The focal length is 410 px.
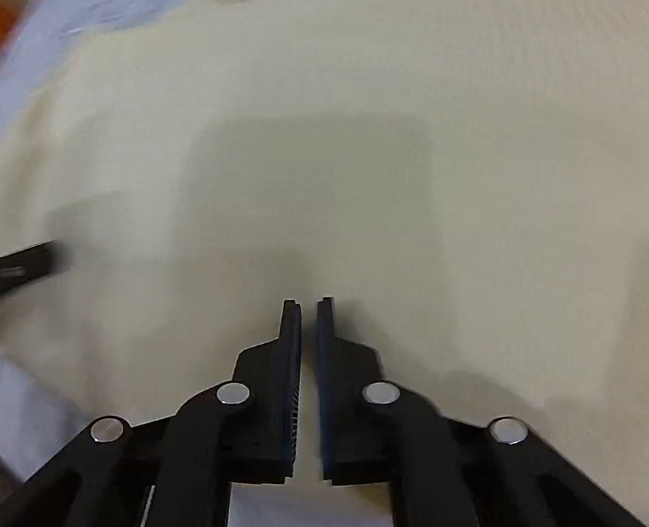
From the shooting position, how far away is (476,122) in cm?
15.3

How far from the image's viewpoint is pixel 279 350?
10.5cm

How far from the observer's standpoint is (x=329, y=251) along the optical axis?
0.530 feet

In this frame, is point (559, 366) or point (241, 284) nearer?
point (559, 366)

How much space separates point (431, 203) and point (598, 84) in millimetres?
97

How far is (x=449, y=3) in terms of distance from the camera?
0.562 feet

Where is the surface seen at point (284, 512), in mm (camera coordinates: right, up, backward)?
(-16, -107, -151)

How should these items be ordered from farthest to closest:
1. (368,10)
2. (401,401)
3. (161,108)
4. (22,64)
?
(22,64)
(161,108)
(368,10)
(401,401)

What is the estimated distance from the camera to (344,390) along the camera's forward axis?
0.297ft

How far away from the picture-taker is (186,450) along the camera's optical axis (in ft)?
0.217

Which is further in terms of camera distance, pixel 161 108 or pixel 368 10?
pixel 161 108

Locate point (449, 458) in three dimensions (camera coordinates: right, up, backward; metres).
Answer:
(0.022, -0.035, -0.065)

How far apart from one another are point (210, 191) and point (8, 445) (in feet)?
0.901

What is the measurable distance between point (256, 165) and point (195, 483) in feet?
0.494

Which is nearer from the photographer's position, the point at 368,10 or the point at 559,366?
the point at 559,366

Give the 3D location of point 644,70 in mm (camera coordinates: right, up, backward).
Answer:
(149, 82, -129)

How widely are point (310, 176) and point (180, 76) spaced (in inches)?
4.93

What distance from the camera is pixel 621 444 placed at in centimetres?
10.7

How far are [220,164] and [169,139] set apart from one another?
4.6 cm

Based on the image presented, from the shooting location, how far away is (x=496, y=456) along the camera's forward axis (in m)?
0.066

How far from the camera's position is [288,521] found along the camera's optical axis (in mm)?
149

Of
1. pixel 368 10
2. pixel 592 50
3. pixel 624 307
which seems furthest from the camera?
pixel 368 10

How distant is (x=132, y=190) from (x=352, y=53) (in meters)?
0.142
